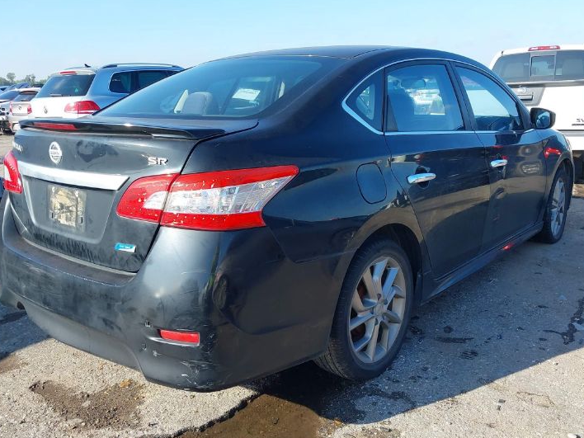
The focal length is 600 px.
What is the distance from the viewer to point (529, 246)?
552 cm

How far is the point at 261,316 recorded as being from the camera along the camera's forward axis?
2371 mm

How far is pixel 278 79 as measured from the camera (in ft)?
10.3

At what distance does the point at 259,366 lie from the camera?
2.45 m

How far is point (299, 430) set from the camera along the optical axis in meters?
2.71

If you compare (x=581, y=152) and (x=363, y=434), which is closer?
(x=363, y=434)

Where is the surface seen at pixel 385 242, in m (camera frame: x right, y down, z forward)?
(0.47, 0.12, 2.99)

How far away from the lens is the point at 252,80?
325 centimetres

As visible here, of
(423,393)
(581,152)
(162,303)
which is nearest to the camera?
(162,303)

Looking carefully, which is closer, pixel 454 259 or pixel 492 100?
pixel 454 259

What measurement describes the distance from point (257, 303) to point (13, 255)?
130cm

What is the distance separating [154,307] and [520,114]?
3.60 metres

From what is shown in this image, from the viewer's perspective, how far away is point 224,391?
3073 millimetres

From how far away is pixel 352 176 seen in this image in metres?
2.74

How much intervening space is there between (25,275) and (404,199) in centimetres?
185

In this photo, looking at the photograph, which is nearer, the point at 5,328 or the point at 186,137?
the point at 186,137

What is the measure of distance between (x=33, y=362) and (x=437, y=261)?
2.38m

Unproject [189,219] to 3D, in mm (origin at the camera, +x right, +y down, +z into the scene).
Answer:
(-387, 3, 2257)

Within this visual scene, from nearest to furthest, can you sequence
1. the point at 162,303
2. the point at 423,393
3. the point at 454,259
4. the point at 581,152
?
the point at 162,303 < the point at 423,393 < the point at 454,259 < the point at 581,152

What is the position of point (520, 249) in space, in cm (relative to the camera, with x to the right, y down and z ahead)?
(211, 28, 543)

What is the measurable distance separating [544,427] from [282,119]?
1846 millimetres

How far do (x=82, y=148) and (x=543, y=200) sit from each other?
396cm

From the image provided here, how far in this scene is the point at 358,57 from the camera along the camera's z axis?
10.6 ft
